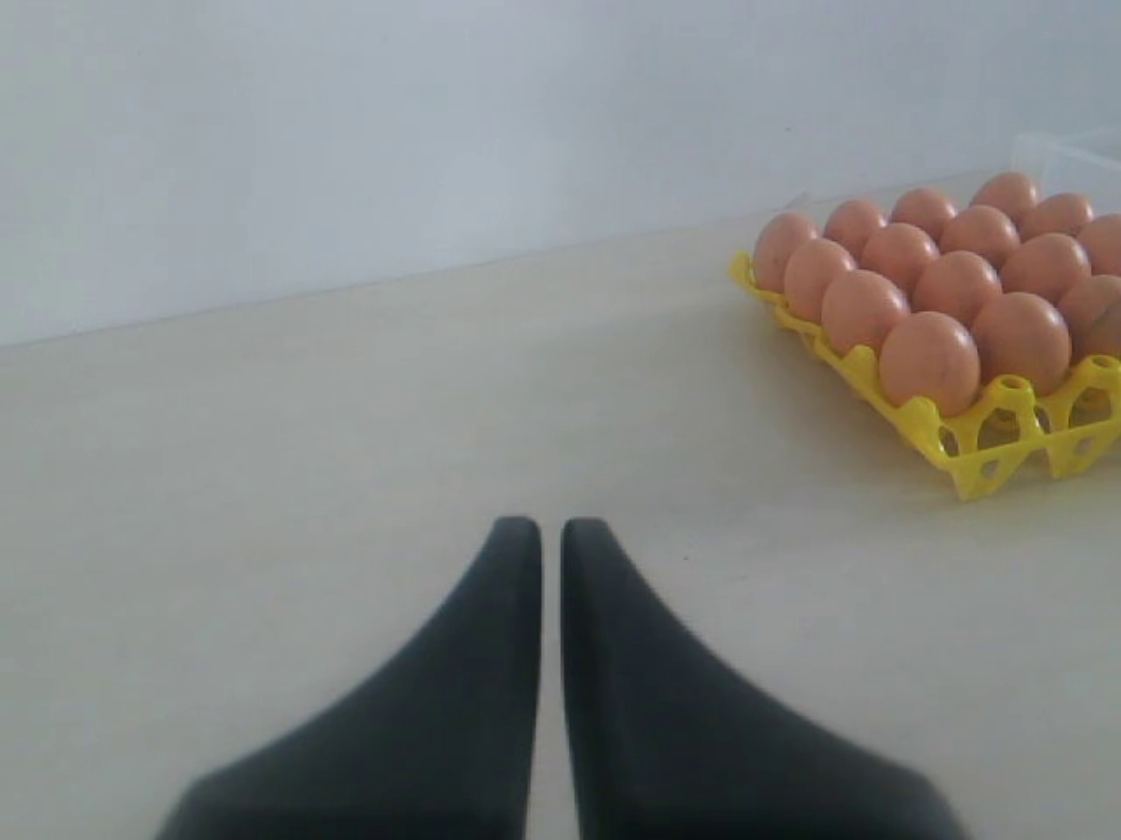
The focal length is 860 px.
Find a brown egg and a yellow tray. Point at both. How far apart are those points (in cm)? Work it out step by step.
Brown egg: at (929, 357), depth ≈ 37.8 cm
Yellow tray: at (983, 445), depth ≈ 38.1 cm
Offset across the image ≈ 4.6 cm
Depth offset = 38.1 - 37.8 = 0.3 cm
Total distance = √(offset across the image² + depth offset²) = √(4.6² + 0.3²) = 4.6 cm
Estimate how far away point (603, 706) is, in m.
0.071
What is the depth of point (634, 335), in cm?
56.1
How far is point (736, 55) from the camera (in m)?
0.666
